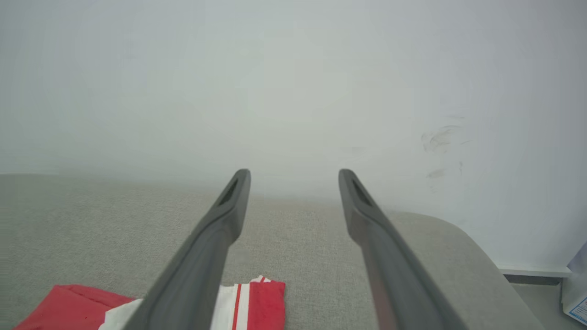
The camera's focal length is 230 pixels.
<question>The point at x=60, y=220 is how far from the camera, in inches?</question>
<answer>Estimated at 14.0 inches.</answer>
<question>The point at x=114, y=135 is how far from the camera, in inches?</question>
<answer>Estimated at 23.6 inches.</answer>
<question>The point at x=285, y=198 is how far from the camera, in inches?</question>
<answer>Estimated at 24.3 inches.</answer>
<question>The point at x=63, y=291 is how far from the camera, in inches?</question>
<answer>Estimated at 9.3 inches.</answer>
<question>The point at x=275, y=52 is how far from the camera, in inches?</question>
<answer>Estimated at 18.8 inches.</answer>
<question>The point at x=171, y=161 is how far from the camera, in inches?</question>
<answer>Estimated at 24.0 inches.</answer>
